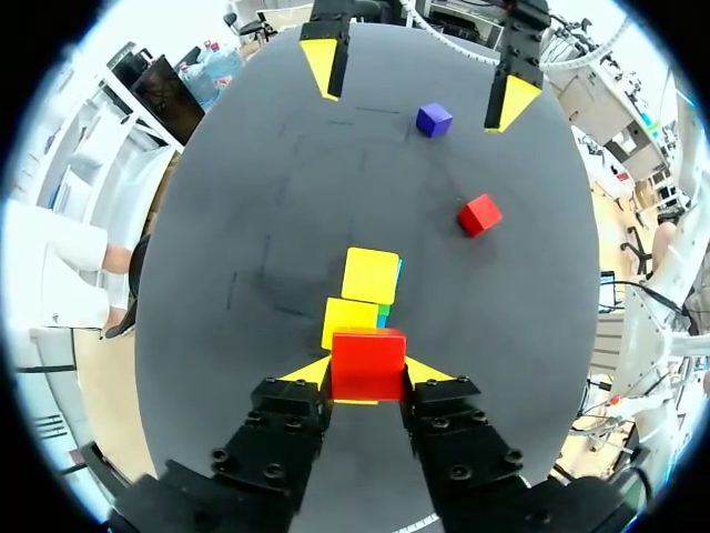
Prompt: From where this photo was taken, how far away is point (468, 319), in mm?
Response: approx. 221mm

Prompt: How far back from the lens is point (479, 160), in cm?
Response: approx. 25cm

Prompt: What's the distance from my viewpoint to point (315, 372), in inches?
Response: approx. 4in

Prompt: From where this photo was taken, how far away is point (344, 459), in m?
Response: approx. 0.20m

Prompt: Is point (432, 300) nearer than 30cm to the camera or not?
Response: yes

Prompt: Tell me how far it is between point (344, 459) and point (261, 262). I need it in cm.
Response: approx. 24cm

